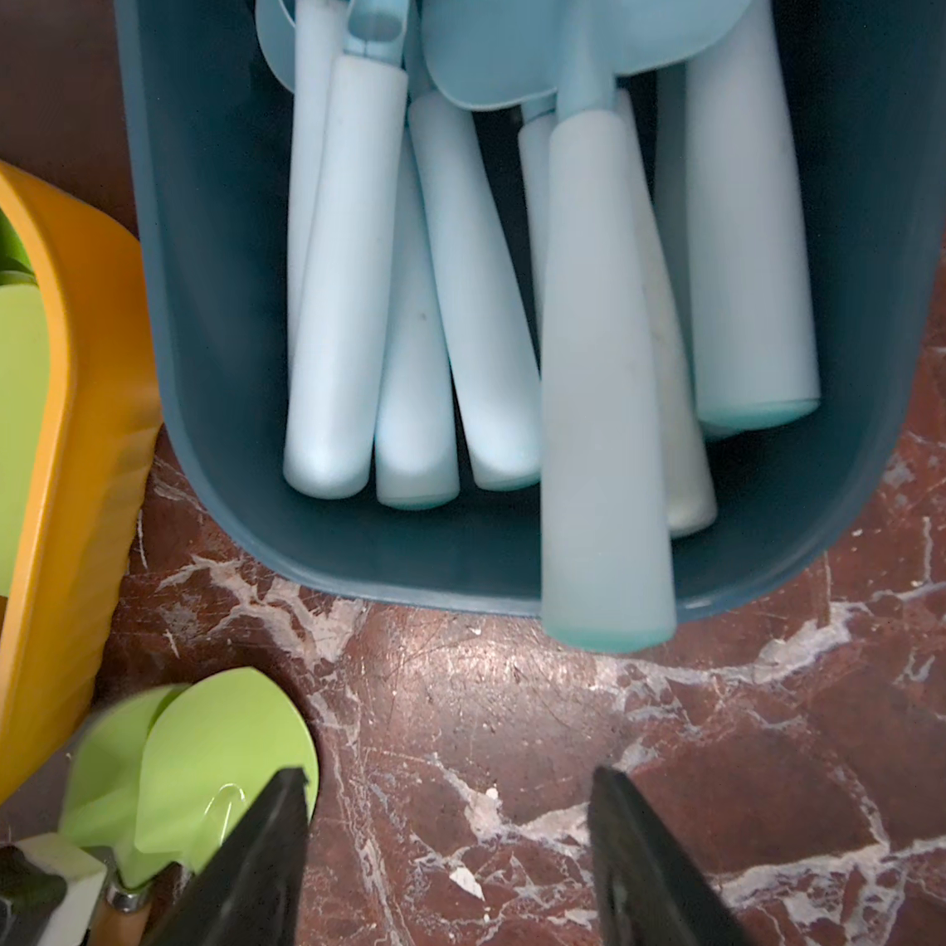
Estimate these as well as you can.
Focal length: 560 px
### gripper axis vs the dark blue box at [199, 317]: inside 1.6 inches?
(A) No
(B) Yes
(A)

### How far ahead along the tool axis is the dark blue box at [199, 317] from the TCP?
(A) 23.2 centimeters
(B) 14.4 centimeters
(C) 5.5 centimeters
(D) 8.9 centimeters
(D)

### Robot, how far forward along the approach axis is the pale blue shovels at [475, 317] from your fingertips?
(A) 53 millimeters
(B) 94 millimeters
(B)

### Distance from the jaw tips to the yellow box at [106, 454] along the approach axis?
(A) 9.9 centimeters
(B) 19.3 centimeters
(A)

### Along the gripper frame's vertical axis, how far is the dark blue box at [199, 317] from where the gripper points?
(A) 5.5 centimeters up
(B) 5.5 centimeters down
(A)

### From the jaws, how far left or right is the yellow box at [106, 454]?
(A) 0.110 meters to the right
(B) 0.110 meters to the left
(B)

